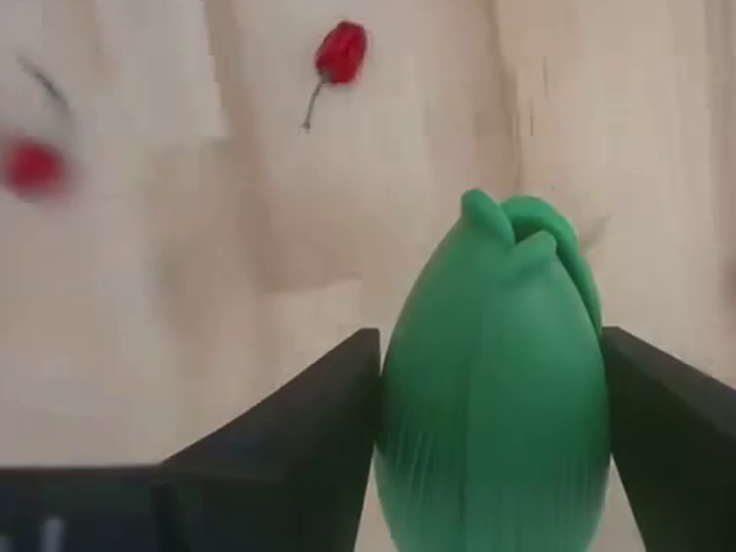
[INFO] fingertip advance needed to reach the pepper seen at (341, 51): 0.17 meters
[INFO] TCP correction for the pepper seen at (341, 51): 0.06 meters to the left / 0.05 meters up
